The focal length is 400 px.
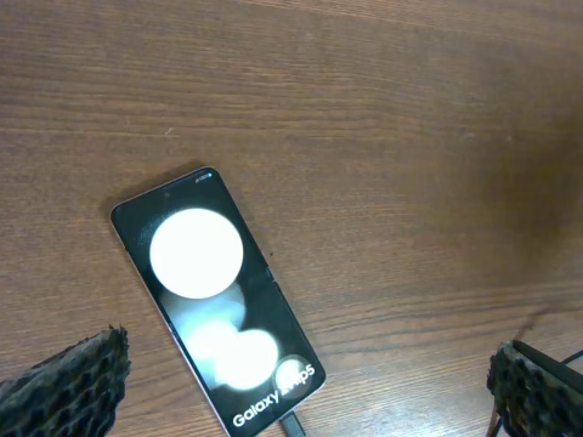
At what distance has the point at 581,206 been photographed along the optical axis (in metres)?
0.372

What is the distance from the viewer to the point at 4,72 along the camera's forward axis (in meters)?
0.244

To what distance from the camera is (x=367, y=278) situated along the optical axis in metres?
0.292

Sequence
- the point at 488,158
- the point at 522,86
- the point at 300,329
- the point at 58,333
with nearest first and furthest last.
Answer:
1. the point at 58,333
2. the point at 300,329
3. the point at 488,158
4. the point at 522,86

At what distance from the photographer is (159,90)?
10.62 inches

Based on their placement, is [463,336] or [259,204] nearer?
[259,204]

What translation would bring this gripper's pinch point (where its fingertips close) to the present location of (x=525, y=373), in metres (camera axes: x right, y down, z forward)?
(0.045, 0.000, -0.014)

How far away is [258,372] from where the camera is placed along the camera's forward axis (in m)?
0.251

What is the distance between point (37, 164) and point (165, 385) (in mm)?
152

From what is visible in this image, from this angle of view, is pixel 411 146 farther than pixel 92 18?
Yes

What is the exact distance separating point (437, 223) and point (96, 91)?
26.6 centimetres

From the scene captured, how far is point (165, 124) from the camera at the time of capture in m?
0.267

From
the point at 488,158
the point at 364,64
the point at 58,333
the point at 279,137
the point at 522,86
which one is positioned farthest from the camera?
the point at 522,86

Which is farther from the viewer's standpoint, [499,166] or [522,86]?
[522,86]

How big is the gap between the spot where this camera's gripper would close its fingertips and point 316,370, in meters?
0.181

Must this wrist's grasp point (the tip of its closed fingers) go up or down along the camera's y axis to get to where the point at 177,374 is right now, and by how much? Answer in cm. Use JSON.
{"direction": "down", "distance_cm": 6.1}

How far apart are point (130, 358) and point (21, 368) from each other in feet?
0.179

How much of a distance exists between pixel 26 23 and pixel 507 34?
1.331 ft

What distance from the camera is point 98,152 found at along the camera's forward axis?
25.2cm

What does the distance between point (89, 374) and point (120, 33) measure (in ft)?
0.829

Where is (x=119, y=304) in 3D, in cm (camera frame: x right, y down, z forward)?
(-10.2, 5.1, 24.2)

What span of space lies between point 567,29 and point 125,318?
1.682 feet

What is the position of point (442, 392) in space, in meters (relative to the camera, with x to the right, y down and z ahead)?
(0.117, 0.134, 0.295)

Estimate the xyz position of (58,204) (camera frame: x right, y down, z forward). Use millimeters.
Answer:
(-137, -8, 241)

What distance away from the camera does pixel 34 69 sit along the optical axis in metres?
0.249

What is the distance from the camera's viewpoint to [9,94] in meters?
0.244

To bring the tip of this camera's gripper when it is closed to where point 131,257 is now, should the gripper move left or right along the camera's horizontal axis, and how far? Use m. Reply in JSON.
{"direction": "left", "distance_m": 0.100}
